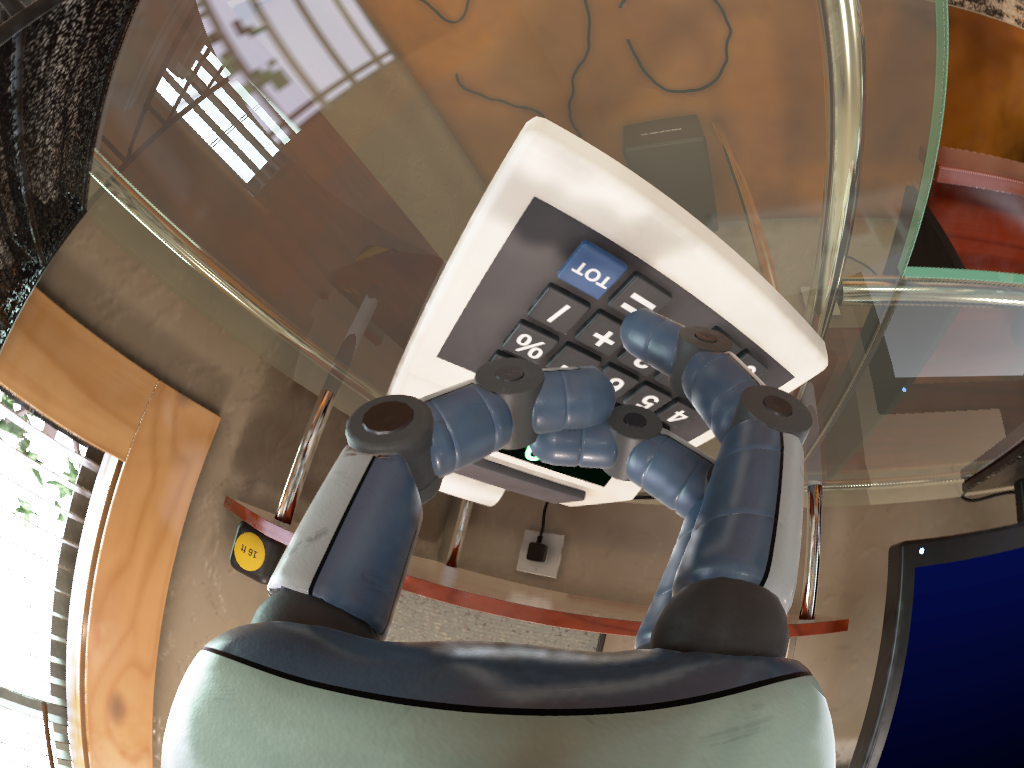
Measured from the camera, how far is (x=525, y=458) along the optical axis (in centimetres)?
25.5

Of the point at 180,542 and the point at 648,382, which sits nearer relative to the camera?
the point at 648,382

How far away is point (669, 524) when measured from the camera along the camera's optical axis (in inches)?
24.32

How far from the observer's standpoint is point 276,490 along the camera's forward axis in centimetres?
47.9

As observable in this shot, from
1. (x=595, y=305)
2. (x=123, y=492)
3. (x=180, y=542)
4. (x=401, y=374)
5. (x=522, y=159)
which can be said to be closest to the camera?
(x=522, y=159)

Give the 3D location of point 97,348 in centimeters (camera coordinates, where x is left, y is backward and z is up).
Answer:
(45.0, -25.0, 3.9)

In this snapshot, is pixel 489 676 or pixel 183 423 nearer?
pixel 489 676

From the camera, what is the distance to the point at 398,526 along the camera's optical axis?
0.065m

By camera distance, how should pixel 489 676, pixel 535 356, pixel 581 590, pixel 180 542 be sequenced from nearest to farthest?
1. pixel 489 676
2. pixel 535 356
3. pixel 180 542
4. pixel 581 590

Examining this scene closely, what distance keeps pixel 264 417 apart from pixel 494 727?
22.30 inches

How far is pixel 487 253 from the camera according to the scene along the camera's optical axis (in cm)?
15.0

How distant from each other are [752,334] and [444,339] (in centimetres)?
15.2

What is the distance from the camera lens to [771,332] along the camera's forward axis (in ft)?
0.518

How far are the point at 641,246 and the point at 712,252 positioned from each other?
30 mm

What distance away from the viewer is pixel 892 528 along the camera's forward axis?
0.405 meters

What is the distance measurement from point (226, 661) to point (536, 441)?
0.089 metres

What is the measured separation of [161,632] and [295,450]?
344mm

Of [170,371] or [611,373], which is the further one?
[170,371]

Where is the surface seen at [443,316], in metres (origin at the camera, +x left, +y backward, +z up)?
(0.032, -0.181, 0.032)

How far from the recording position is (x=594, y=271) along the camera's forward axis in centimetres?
14.5

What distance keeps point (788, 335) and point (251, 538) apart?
1.768 feet

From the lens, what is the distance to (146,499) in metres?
0.295

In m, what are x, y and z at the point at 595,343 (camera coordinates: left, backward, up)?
(-0.038, -0.176, 0.019)
